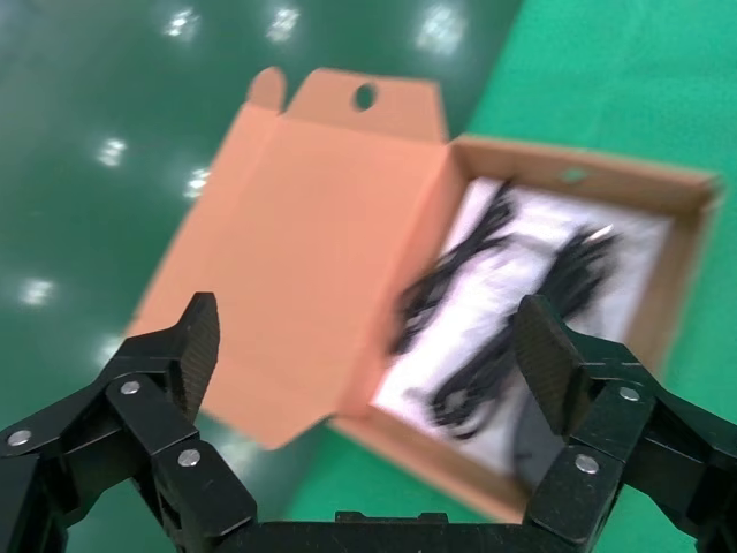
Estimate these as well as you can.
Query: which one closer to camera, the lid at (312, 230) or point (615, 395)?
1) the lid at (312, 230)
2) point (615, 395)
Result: 2
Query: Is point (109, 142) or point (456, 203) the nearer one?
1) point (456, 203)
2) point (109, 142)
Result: 1
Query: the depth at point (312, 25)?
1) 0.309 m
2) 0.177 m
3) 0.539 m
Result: 3
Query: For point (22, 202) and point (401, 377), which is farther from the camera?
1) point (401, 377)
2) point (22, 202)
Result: 2
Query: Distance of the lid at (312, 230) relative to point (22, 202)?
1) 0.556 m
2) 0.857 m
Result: 1
